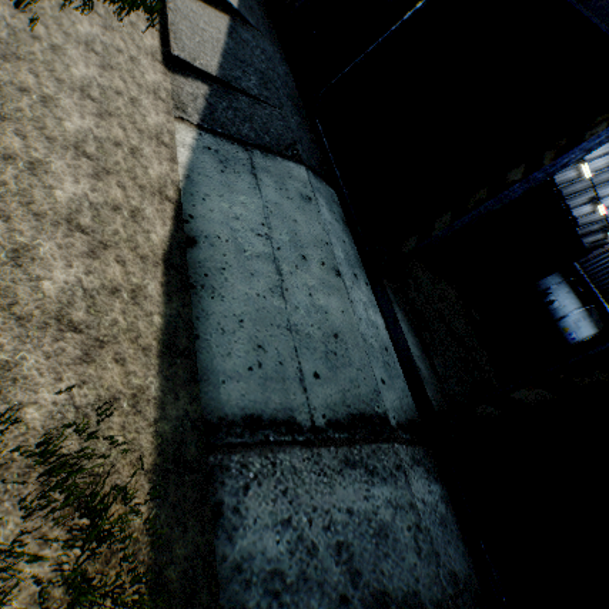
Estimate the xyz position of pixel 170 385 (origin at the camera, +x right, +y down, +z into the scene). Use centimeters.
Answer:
(-115, 68, 394)

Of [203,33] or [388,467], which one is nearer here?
[388,467]

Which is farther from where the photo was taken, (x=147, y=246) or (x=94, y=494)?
(x=147, y=246)

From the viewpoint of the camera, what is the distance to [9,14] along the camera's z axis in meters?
4.56

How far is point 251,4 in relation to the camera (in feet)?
34.1

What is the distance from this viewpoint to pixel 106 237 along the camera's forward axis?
4157mm

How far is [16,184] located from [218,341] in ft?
7.33

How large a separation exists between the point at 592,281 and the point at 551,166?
89.3 feet

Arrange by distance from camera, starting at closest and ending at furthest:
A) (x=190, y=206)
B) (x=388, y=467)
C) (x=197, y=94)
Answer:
(x=388, y=467) → (x=190, y=206) → (x=197, y=94)

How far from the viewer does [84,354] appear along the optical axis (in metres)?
3.43

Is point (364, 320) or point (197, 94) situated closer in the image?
point (364, 320)

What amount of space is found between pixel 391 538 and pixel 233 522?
1.62m

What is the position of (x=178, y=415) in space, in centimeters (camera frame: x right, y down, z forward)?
(-105, 91, 386)

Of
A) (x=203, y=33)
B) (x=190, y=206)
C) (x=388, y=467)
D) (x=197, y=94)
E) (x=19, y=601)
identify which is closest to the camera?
(x=19, y=601)

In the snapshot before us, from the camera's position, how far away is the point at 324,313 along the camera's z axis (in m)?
5.68

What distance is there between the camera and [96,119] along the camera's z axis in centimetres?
486

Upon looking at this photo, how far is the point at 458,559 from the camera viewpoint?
4.95 meters

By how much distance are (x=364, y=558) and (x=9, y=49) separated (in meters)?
5.89

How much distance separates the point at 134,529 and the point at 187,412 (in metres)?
1.00

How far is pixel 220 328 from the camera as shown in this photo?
468 cm

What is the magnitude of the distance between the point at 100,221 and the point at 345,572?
377cm

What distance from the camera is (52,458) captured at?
2923 millimetres

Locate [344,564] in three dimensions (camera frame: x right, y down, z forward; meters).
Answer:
(0.33, 2.18, 4.05)
